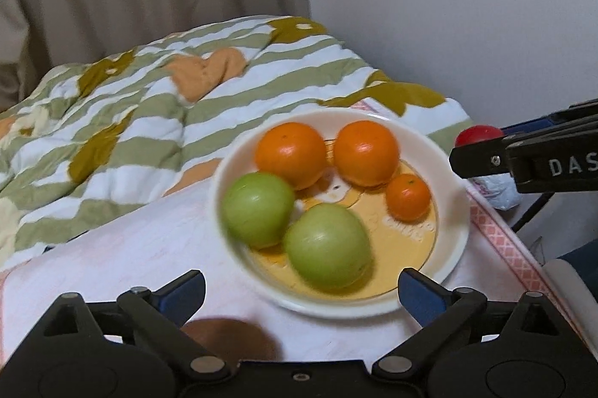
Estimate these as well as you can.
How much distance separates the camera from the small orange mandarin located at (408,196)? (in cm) 22.9 cm
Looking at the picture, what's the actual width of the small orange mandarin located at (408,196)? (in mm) 40 mm
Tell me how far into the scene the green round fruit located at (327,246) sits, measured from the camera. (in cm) 18.6 cm
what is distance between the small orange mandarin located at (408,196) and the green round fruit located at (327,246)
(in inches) 3.3 in
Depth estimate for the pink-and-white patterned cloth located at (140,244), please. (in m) 0.246 m
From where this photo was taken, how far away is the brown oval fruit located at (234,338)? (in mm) 167 mm
